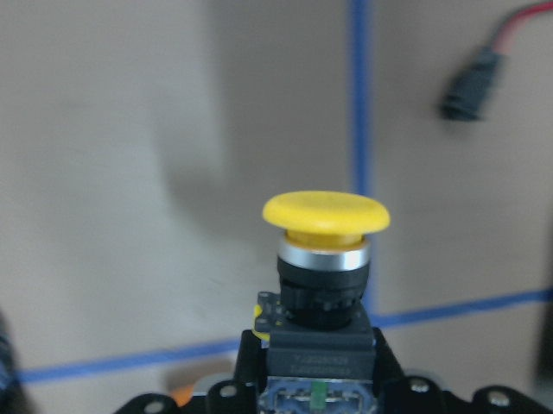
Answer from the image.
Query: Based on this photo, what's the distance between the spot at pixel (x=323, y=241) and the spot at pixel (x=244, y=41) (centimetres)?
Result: It comes to 13.2 centimetres.
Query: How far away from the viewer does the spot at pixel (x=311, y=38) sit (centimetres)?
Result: It's 20.9 centimetres away.
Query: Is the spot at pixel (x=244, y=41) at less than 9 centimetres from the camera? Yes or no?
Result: no
